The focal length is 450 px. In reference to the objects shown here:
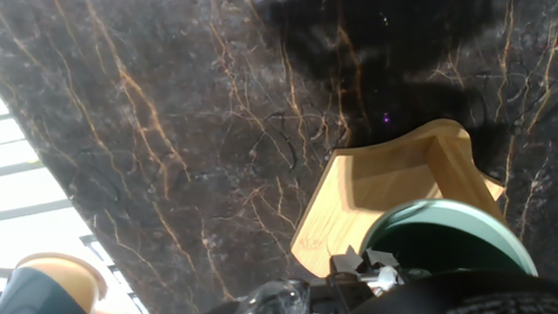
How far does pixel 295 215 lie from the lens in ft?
1.307

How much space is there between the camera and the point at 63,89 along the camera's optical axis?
31.0 centimetres

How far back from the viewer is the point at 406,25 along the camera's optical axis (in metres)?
0.294

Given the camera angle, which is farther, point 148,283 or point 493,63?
point 148,283

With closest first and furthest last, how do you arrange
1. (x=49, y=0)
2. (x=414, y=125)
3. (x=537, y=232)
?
1. (x=49, y=0)
2. (x=414, y=125)
3. (x=537, y=232)

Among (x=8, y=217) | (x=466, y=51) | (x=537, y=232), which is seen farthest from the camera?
(x=537, y=232)

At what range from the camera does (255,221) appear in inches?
15.76

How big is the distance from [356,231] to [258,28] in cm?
21.3

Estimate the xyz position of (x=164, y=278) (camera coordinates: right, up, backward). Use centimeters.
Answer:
(-11.3, -12.0, -44.5)

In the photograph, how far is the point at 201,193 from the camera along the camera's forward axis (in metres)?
0.376

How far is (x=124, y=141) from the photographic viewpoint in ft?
1.111

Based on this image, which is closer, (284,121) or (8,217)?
(284,121)

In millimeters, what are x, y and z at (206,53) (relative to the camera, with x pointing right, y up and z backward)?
(-48, 68, -299)

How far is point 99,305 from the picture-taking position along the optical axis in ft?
1.523

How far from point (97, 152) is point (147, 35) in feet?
0.348

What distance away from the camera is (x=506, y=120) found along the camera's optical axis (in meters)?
0.345

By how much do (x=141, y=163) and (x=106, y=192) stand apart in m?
0.045

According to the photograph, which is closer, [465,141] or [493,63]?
[493,63]

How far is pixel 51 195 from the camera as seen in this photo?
373 mm

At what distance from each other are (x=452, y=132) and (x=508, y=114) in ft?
0.144

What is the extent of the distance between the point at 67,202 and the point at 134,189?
5.9 cm

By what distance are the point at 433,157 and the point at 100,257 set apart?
0.308 meters

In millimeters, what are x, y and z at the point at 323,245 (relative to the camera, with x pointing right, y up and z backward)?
(42, -84, -424)
